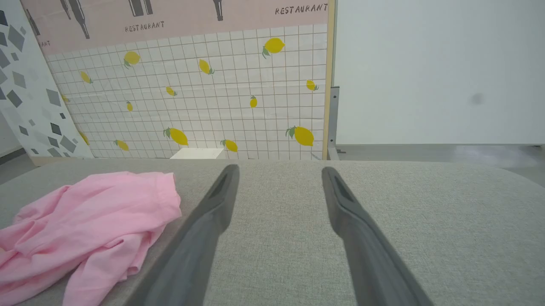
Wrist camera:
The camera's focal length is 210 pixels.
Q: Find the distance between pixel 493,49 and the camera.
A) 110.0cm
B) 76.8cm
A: B
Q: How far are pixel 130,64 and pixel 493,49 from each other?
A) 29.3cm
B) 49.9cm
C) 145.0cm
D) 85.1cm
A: C
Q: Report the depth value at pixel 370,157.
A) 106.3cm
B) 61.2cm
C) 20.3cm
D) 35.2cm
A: A
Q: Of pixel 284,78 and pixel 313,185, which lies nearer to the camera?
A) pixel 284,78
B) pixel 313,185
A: B
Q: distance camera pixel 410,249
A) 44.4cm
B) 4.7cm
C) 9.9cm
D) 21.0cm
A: D
